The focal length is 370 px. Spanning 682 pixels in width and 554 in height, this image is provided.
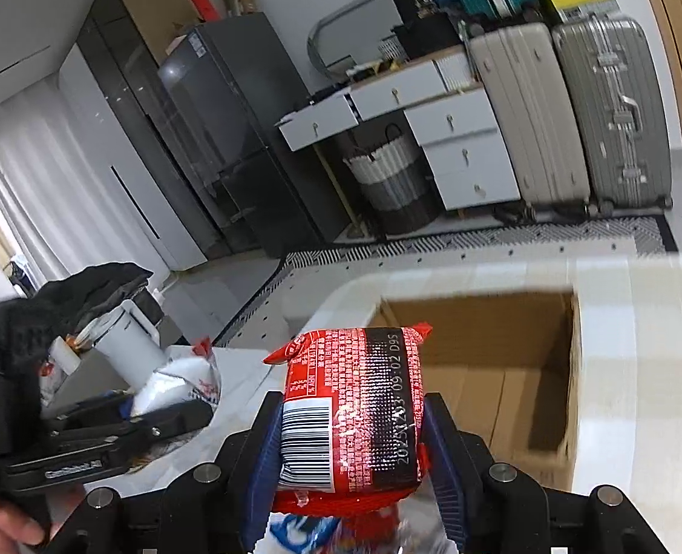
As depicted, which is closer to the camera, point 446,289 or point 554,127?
point 446,289

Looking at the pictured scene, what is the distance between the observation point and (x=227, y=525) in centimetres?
5.8

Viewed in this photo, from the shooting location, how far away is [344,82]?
1.509 meters

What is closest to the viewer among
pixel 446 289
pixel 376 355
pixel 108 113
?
pixel 376 355

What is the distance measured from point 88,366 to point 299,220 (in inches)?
52.12

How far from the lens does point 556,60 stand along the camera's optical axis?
941 mm

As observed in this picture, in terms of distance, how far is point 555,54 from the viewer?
943mm

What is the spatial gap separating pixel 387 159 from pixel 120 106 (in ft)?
6.682

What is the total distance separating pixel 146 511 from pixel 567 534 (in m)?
0.093

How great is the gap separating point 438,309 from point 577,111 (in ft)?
3.838

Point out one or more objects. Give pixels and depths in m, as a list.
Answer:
- red snack pack [360,407]: 0.105 m
- white bin [124,341]: 0.852 m

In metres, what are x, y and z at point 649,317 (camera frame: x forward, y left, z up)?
(0.289, -0.322, -0.034)

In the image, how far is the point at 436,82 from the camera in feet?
4.087

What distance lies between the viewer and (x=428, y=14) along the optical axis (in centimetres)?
111.8

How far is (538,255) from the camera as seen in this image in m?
1.159

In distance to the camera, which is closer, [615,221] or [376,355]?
[376,355]

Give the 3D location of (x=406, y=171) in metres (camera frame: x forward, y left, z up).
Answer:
(1.624, -0.294, 0.483)

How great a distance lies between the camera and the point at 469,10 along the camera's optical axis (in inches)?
40.86
